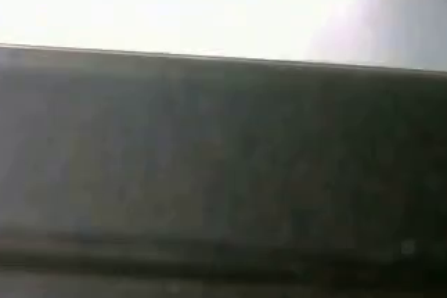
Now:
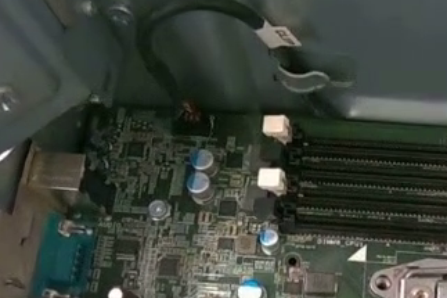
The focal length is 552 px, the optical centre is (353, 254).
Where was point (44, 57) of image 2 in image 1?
out of view
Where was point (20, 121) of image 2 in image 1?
out of view
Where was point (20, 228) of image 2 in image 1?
out of view
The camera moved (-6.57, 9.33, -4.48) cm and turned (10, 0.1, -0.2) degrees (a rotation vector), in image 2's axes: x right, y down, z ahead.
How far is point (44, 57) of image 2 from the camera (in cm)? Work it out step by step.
Match in image 1: out of view, so can't triangulate
Depth by eye ≈ 13.7 cm
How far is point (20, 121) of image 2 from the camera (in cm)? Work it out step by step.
Match in image 1: out of view, so can't triangulate
Depth by eye ≈ 14.5 cm
